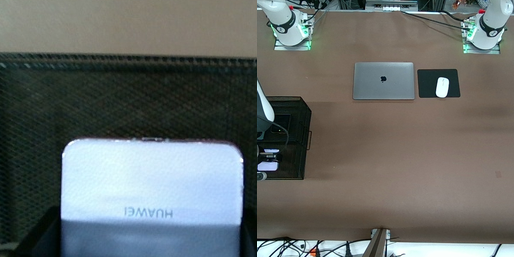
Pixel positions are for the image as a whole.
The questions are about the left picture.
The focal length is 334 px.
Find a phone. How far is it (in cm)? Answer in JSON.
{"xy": [152, 201], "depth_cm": 13.8}
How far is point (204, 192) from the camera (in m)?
0.138
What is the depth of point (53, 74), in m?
0.232
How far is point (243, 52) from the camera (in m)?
0.239
